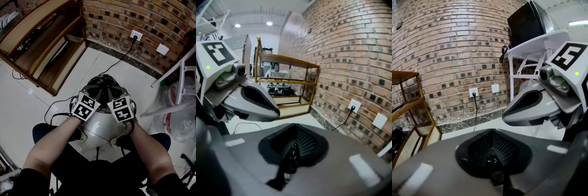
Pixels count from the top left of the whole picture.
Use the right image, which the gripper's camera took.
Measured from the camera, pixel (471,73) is 55.7 centimetres away.
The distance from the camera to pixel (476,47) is 50.4 centimetres.
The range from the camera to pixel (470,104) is 63.6 centimetres.
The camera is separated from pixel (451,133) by 58.6 centimetres.
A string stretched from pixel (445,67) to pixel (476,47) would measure 33.3 centimetres.
